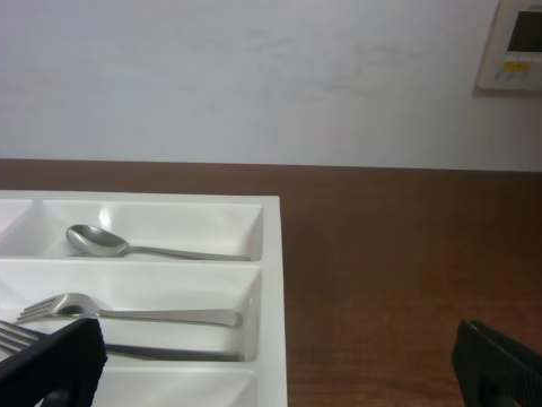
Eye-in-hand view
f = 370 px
The left/right gap between the gripper fingers and the metal handle at (206, 317) measures 6.1 cm to the left.
The forward distance from the fingertips along the approach axis to the spoon at (95, 242) is 26.4 cm.
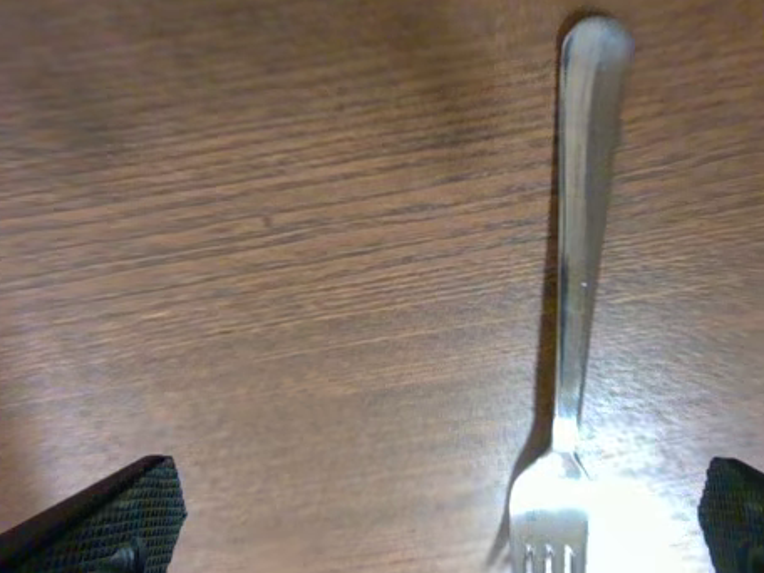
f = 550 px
The left/right gap between the gripper fingers and the metal handle at (595, 57) measures 4.2 cm to the right.
The forward distance from the fingertips along the approach axis to the metal handle at (595, 57) is 8.4 cm.
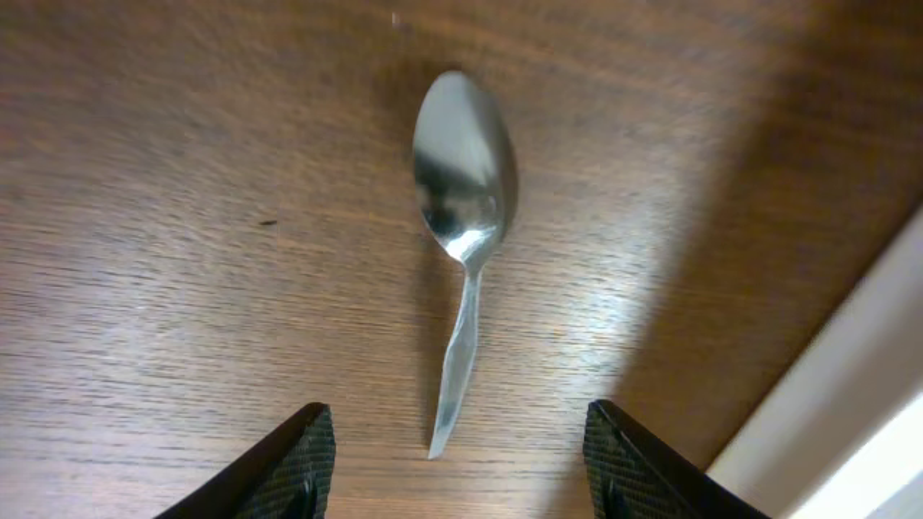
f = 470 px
The left/right gap between the gripper fingers and the spoon at (463, 149) measures 0.1 cm to the right.
The forward distance from the fingertips along the approach axis to the spoon at (463, 149) is 3.5 cm.
